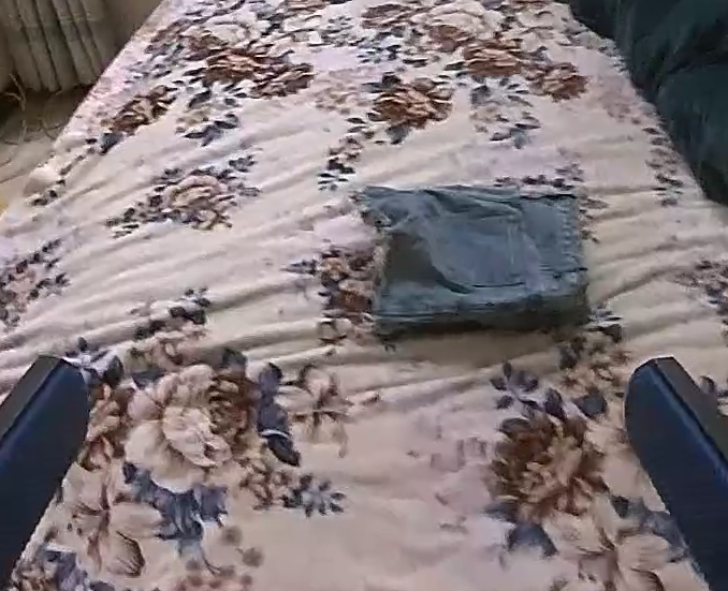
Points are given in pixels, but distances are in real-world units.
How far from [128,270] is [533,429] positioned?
2.117 ft

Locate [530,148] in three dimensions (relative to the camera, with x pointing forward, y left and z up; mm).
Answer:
(1160, -308, 263)

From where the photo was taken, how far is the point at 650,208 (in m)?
1.055

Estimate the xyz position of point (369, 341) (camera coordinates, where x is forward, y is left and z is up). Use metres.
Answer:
(0.902, -0.008, -0.064)

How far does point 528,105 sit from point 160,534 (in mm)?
1014

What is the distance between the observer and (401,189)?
3.621 feet

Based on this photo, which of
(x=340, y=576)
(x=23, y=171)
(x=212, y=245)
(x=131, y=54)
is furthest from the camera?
(x=23, y=171)

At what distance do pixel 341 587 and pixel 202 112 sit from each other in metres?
0.962

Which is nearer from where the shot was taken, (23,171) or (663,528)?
(663,528)

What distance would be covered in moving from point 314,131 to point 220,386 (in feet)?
1.849

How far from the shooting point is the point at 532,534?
71.5 cm

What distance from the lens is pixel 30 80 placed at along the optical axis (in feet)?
7.176

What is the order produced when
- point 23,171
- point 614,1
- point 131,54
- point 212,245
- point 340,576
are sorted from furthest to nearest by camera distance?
point 23,171, point 131,54, point 614,1, point 212,245, point 340,576

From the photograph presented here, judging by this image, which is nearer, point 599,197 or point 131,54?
point 599,197

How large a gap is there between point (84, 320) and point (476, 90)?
0.869 m

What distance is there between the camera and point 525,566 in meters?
0.688

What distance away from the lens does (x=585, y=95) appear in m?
1.256

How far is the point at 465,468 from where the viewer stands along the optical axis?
2.555 ft

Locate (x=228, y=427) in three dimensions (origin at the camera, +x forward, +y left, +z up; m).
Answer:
(0.821, 0.171, -0.173)

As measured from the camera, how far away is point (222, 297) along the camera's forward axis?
0.954m

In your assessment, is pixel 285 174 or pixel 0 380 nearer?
pixel 0 380

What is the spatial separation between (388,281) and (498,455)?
286 mm

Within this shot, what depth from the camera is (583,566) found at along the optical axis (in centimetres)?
68.2
